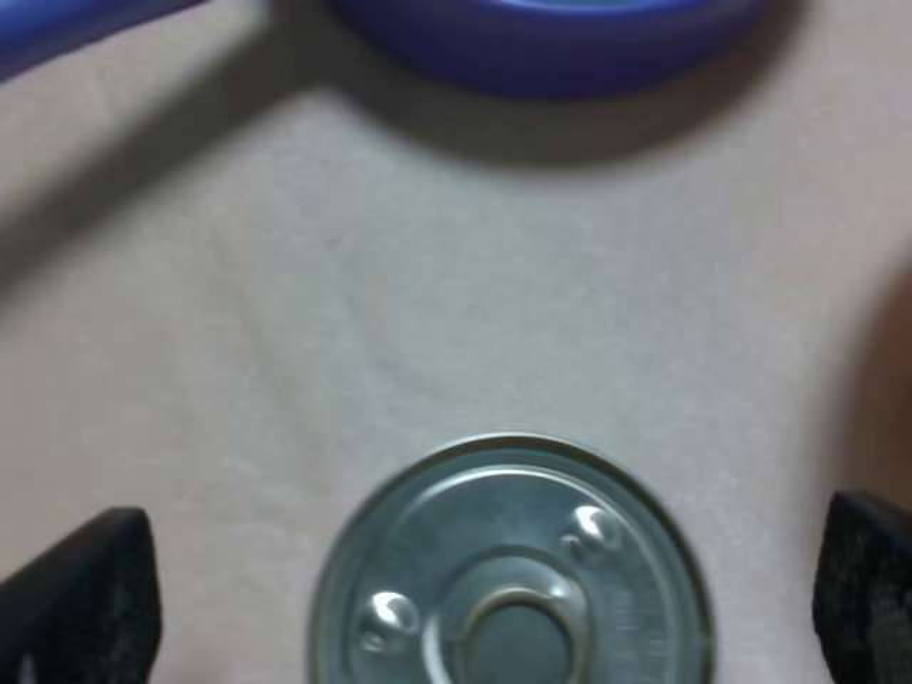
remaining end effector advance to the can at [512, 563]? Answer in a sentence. The remaining forward travel before the fingers are even with the can at [512, 563] is 1.8 cm.
